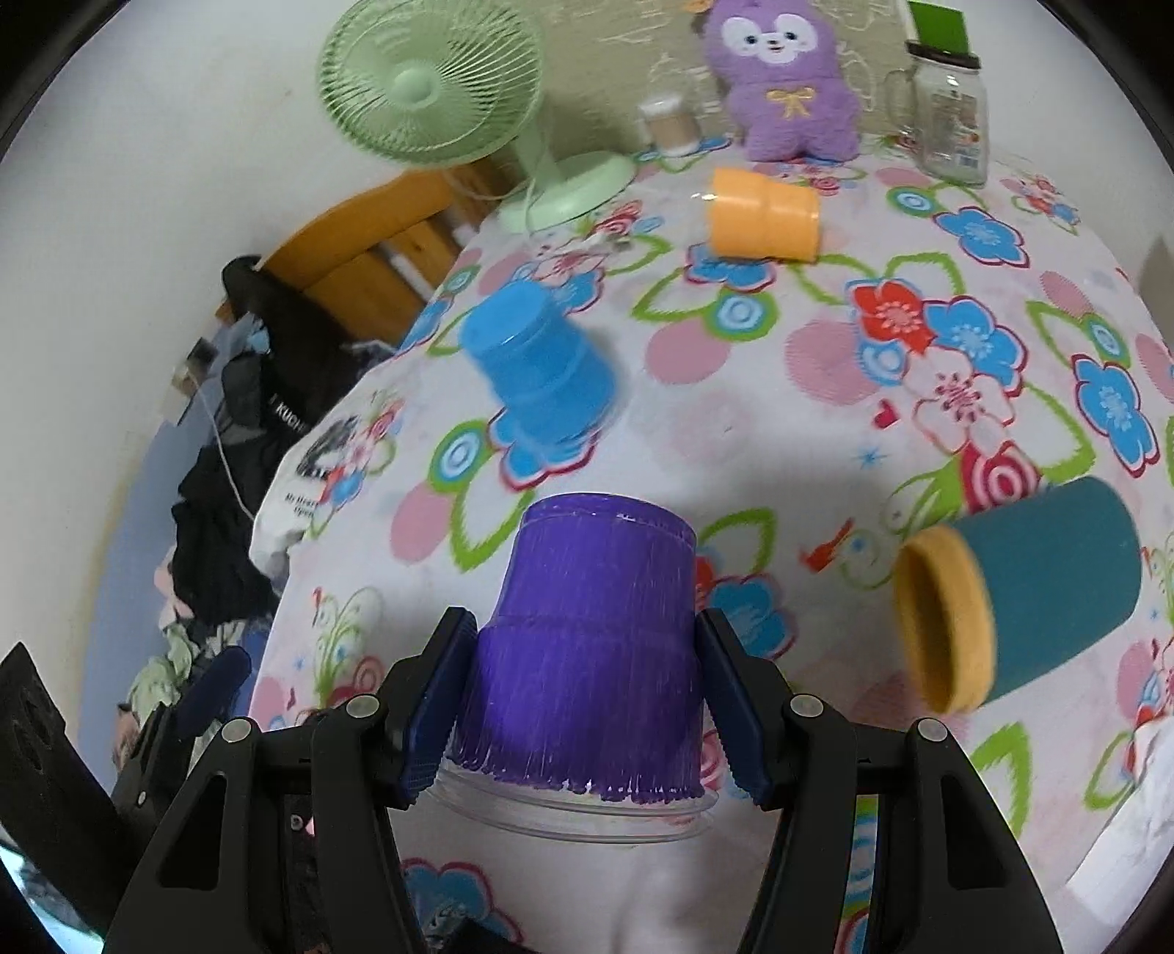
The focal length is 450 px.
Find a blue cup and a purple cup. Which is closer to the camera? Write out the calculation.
Blue cup: at (540, 362), depth ~ 21.3 cm
Purple cup: at (585, 680), depth ~ 8.5 cm
Depths: 8.5 < 21.3
Closer: purple cup
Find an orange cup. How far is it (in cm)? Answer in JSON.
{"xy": [760, 216], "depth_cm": 22.3}
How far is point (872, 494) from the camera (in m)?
0.174
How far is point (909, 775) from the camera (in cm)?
5.2
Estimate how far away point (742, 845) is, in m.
0.133
